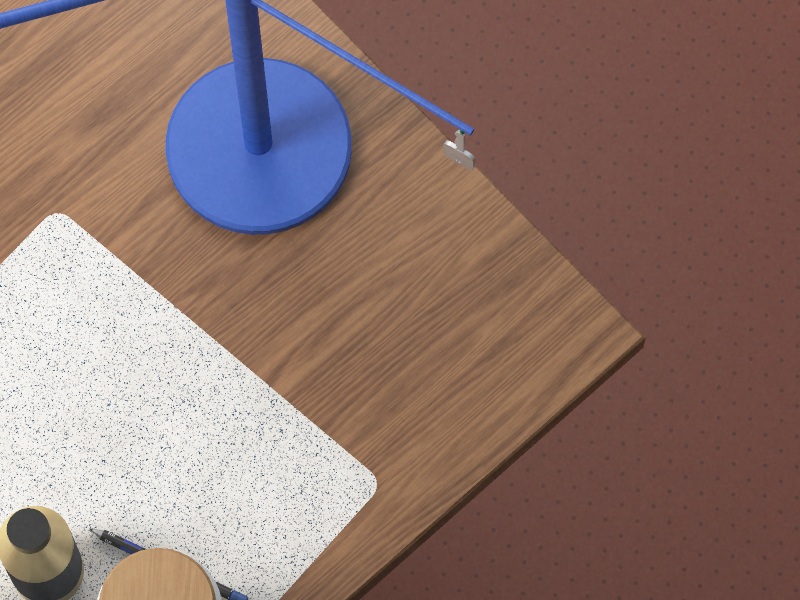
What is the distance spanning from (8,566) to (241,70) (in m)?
0.393

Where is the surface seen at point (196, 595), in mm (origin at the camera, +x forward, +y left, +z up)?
(2081, 140, -204)

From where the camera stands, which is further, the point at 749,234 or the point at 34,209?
the point at 749,234

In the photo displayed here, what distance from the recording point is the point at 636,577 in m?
2.958

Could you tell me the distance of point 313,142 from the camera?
2.338 metres

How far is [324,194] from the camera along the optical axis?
91.50 inches

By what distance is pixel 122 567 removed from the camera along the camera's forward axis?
2088 mm

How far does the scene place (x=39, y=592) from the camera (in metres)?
2.191

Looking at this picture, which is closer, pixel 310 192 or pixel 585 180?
pixel 310 192

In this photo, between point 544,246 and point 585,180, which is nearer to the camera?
point 544,246

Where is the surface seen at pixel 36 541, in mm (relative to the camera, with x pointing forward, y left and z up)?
(2119, 255, -170)

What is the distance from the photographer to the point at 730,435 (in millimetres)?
3004

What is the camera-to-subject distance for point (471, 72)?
123.16 inches

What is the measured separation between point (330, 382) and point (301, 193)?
0.493 ft

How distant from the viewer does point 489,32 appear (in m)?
3.143

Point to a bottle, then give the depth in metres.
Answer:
(40, 554), 2.135 metres

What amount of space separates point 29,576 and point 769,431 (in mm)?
1066

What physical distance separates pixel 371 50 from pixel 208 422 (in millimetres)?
933
